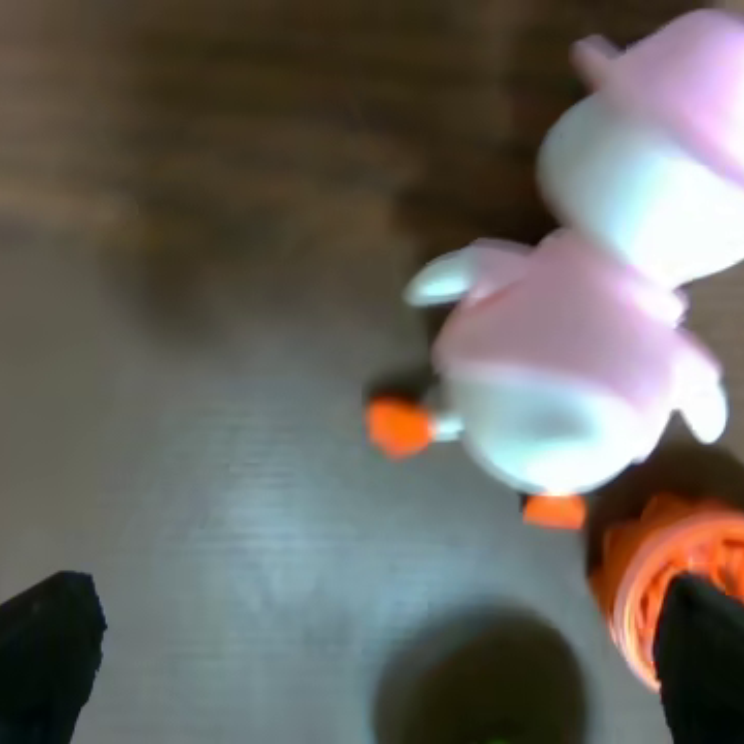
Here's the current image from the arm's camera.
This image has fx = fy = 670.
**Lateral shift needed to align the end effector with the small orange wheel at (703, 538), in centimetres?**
Right 8.6 cm.

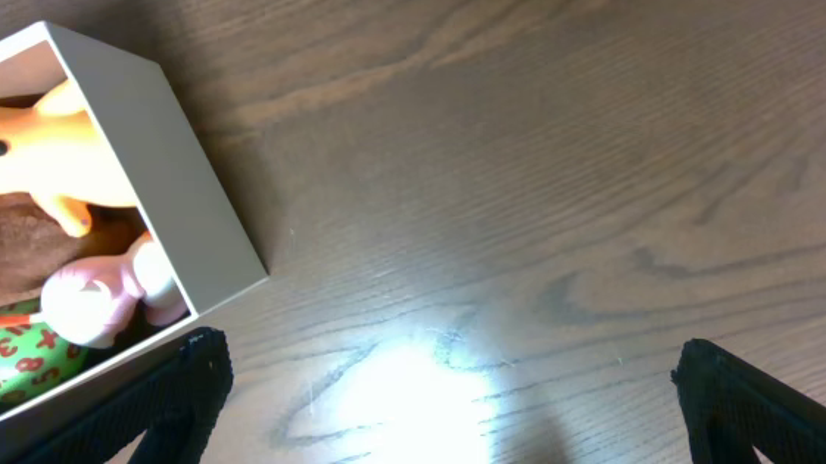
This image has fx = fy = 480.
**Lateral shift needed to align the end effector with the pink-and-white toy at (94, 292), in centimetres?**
Left 21.8 cm.

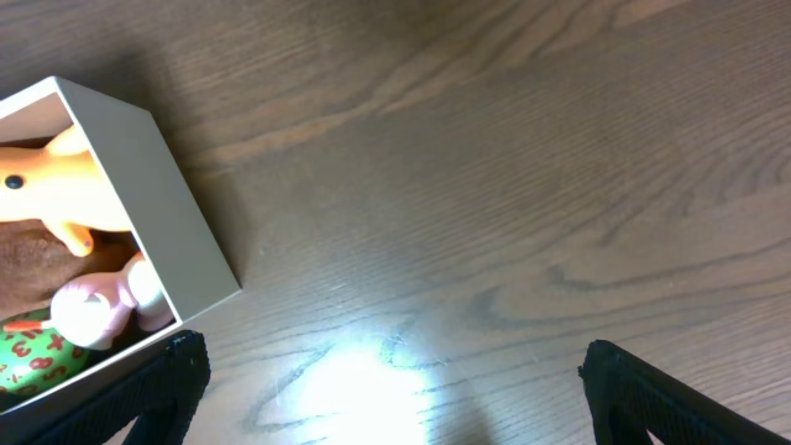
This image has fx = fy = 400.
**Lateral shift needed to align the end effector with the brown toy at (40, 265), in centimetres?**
Left 26.2 cm.

